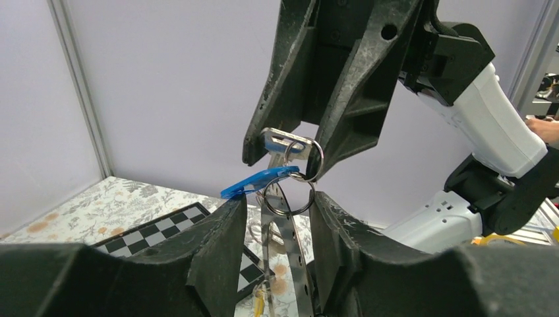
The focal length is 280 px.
1. Is the blue tag inside 2.7 in of the manipulator's finger tips?
Yes.
2. you're the gripper. is the silver key less than 0.9 in from your fingertips?
No.
